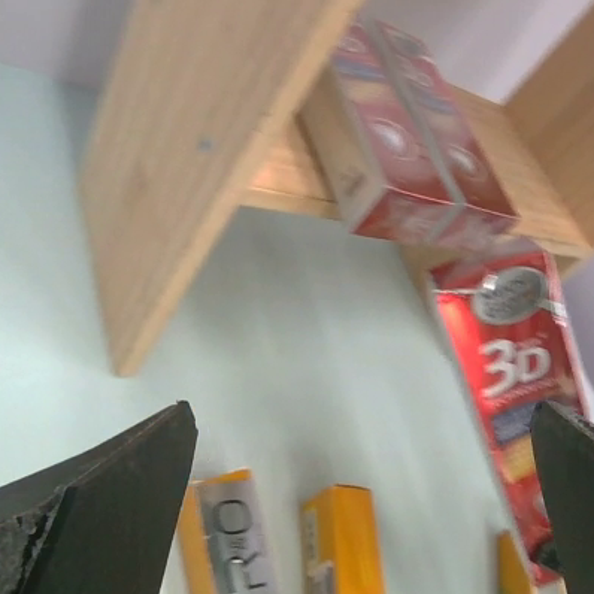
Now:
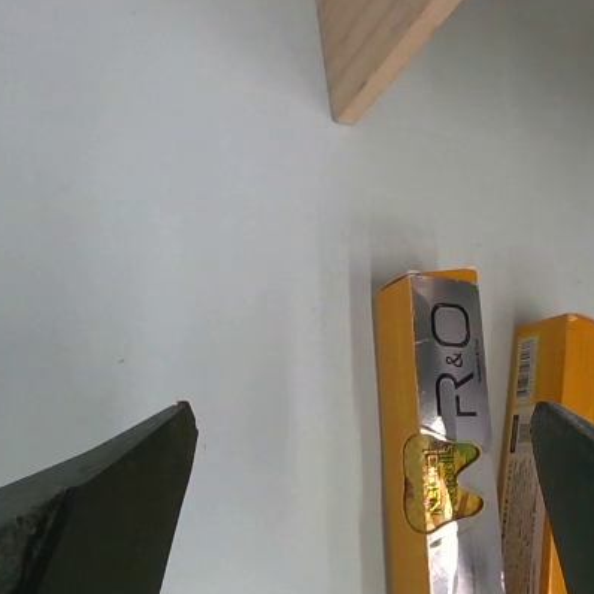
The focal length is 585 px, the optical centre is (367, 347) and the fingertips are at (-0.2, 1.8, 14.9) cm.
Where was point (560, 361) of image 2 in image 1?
[330, 524]
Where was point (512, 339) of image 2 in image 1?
[299, 514]
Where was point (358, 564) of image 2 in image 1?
out of view
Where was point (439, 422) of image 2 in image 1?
out of view
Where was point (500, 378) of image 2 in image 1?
[292, 547]
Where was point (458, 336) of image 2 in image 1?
[241, 524]
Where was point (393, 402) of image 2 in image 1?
[196, 588]
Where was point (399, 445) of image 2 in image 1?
out of view
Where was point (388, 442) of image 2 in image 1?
out of view
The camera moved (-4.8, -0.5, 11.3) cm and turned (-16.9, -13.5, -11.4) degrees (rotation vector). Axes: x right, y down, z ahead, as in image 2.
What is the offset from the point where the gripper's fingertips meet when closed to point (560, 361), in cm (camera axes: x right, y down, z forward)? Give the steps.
In image 1: (330, 524)
Lens distortion: small
Without the rotation = (330, 524) rotated by (16.9, 13.5, 11.4) degrees = (451, 351)
Shift in x = 451 - 560 = -109 px
Pixels from centre = 451 - 367 = 84 px
Depth = (focal length × move right - pixels from centre × move ahead) / shift = (585 × (-4.8) - 84 × 11.3) / (-109) = (-2808 - 949.2) / (-109) = -3757.2 / (-109) = 34.5 cm
Right of the camera = (x - centre x) × depth / focal length = (560 - 367) × 34.5 / 585 = 11.4 cm
Down from the camera = (y - centre y) × depth / focal length = (361 - 347) × 34.5 / 585 = 0.8 cm
From the fingertips = (right, down, depth) - fingertips = (11.4, 0.8, 34.5) - (-0.2, 1.8, 14.9) = (11.6, -1.0, 19.6) cm
Between the fingers? no
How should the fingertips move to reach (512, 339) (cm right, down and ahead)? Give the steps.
In image 1: (299, 514)
Lens distortion: small
Without the rotation = (299, 514) rotated by (16.9, 13.5, 11.4) degrees = (424, 335)
Shift in x = 424 - 512 = -88 px
Pixels from centre = 424 - 367 = 57 px
Depth = (focal length × move right - pixels from centre × move ahead) / shift = (585 × (-4.8) - 57 × 11.3) / (-88) = (-2808 - 644.1) / (-88) = -3452.1 / (-88) = 39.2 cm
Right of the camera = (x - centre x) × depth / focal length = (512 - 367) × 39.2 / 585 = 9.7 cm
Down from the camera = (y - centre y) × depth / focal length = (339 - 347) × 39.2 / 585 = -0.5 cm
From the fingertips = (right, down, depth) - fingertips = (9.7, -0.5, 39.2) - (-0.2, 1.8, 14.9) = (9.9, -2.3, 24.3) cm
Between the fingers? no
